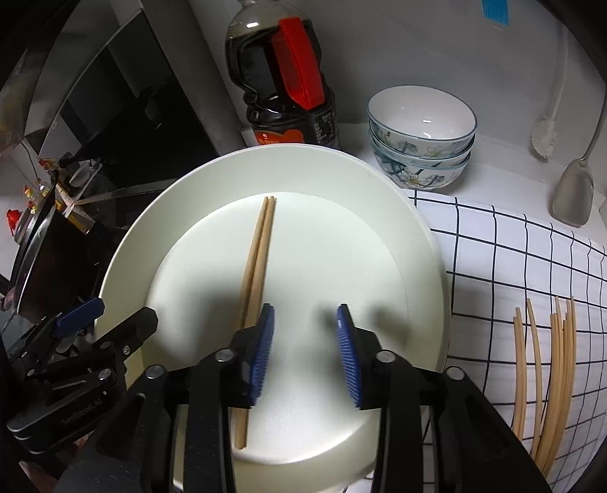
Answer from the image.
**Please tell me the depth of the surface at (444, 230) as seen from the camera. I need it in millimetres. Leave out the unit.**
200

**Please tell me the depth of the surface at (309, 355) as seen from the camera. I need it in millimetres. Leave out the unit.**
163

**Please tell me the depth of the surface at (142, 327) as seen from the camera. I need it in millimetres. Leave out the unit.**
114

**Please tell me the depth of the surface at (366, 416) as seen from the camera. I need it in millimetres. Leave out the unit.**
132

